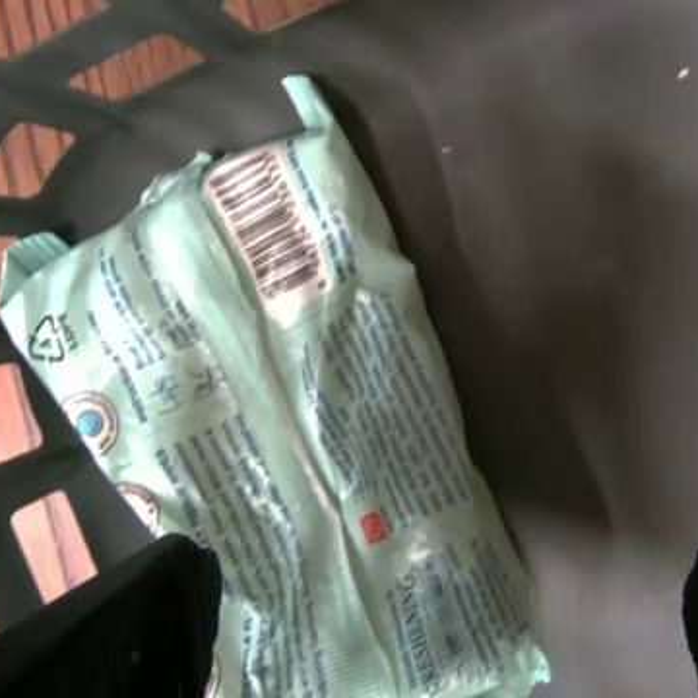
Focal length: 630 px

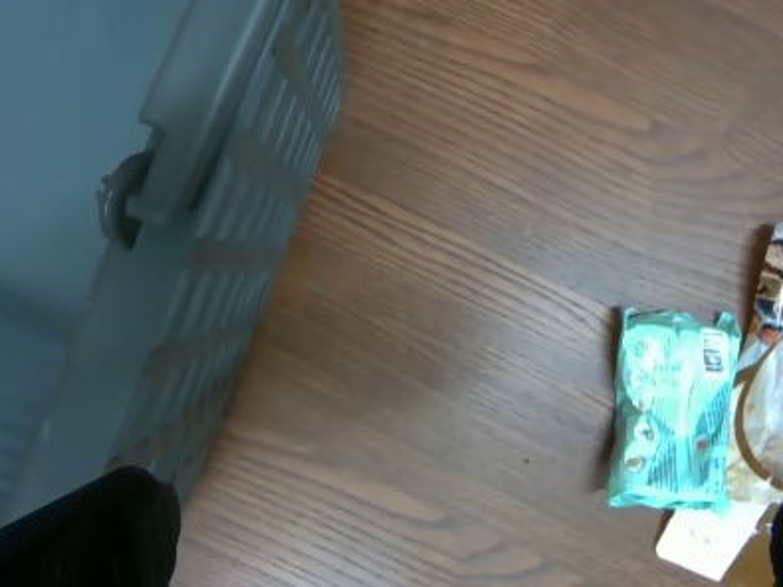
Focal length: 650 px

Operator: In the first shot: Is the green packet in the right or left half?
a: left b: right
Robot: a: left
